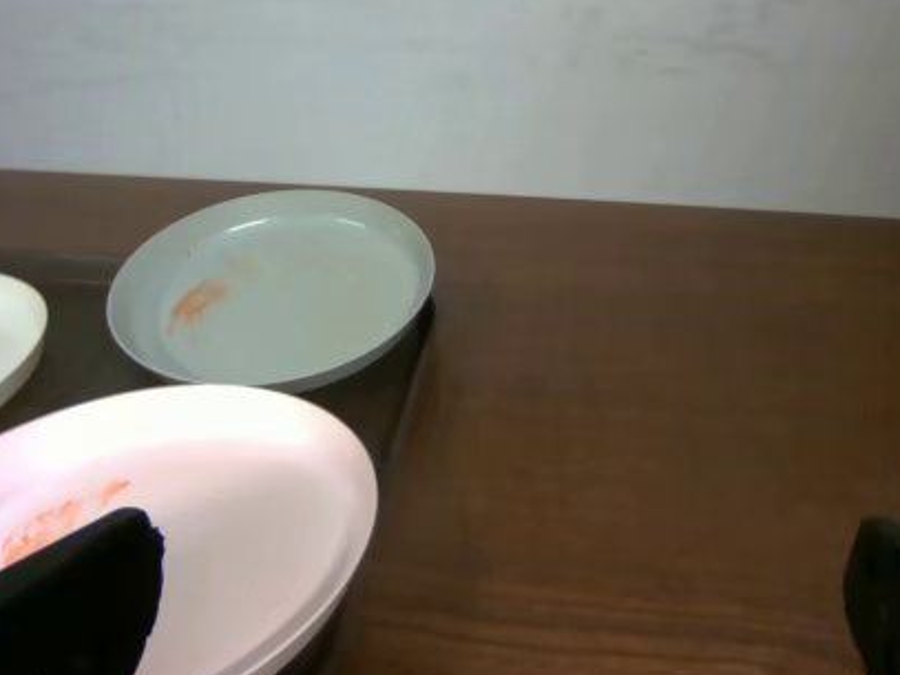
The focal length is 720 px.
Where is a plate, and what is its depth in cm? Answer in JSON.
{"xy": [268, 295], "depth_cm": 45.4}
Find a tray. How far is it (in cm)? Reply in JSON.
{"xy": [87, 372], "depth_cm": 39.5}
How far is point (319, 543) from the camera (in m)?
0.29
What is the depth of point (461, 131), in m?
0.60
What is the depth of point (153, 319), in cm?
42.3
